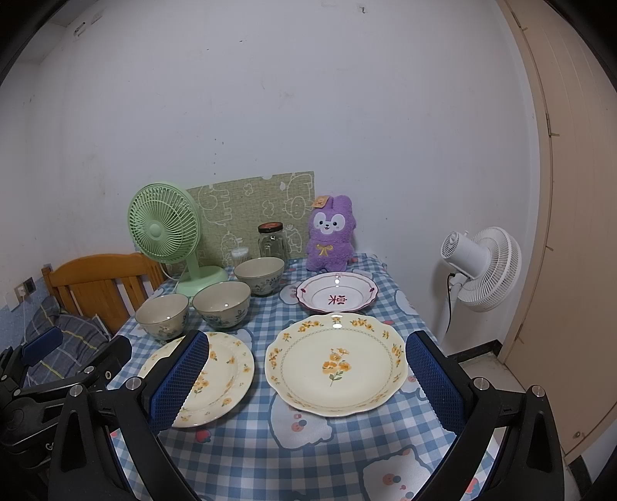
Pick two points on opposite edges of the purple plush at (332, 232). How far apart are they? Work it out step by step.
Real size ≈ 11.8 cm
Opposite edges: (309, 231), (351, 234)
Size in pixels = √((351 − 309)² + (234 − 231)²) = 42 px
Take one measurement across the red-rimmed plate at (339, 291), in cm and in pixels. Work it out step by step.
Real size ≈ 17.8 cm
Opposite edges: (296, 294), (377, 290)
Size in pixels = √((377 − 296)² + (294 − 290)²) = 81 px
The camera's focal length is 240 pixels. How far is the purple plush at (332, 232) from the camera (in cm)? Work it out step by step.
Depth = focal length × real size ÷ size in pixels = 240 × 11.8 ÷ 42 = 67.4 cm
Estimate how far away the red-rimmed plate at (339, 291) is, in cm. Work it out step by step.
Depth = focal length × real size ÷ size in pixels = 240 × 17.8 ÷ 81 = 52.7 cm
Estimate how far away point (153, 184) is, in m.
0.46
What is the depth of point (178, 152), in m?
0.62
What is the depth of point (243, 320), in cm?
49.1
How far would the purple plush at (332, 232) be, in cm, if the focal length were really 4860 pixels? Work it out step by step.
Depth = focal length × real size ÷ size in pixels = 4860 × 11.8 ÷ 42 = 1365.4 cm
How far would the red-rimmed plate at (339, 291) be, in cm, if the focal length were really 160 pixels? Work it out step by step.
Depth = focal length × real size ÷ size in pixels = 160 × 17.8 ÷ 81 = 35.2 cm
